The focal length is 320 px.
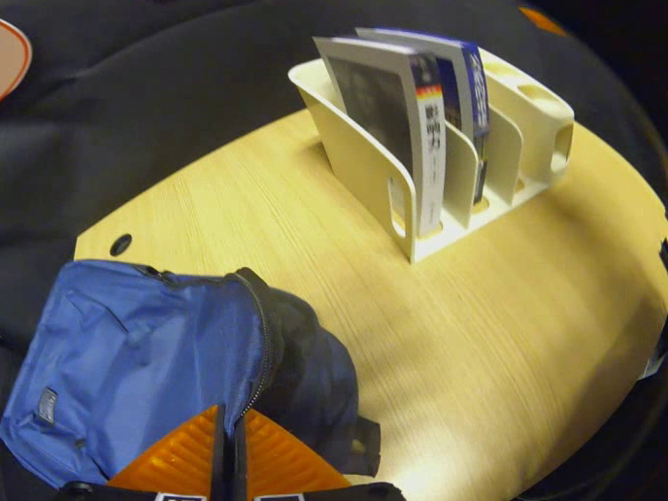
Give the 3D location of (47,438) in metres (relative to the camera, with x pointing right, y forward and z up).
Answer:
(-0.284, 0.163, -0.232)

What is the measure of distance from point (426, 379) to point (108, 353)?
339 millimetres

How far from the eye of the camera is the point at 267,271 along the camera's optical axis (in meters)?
0.41

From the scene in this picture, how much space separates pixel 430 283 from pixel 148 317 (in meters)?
0.32

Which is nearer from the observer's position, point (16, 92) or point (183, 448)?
point (183, 448)

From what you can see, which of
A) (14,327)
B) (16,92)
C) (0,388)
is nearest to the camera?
(16,92)

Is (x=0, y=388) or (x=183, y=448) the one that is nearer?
(x=183, y=448)

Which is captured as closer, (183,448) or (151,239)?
(183,448)

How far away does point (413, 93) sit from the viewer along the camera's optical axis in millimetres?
235

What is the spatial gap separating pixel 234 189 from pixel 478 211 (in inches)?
16.19

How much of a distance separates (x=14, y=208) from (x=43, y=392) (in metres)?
0.47

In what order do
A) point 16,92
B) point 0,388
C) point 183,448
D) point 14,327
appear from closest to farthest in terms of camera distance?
1. point 183,448
2. point 16,92
3. point 0,388
4. point 14,327

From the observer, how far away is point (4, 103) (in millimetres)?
235

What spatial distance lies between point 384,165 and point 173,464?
0.30 meters

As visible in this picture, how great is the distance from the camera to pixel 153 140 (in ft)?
1.68

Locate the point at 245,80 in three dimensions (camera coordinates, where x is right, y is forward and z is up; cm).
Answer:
(-13.7, 51.8, 38.9)

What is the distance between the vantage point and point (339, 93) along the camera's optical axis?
0.37 meters

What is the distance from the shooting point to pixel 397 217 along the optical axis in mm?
379

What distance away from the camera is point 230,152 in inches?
24.52

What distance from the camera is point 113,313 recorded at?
0.913 ft

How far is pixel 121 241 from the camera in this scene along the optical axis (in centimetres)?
51.4

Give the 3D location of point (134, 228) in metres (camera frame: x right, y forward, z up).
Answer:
(-0.394, 0.531, 0.060)

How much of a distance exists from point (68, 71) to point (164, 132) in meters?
0.25
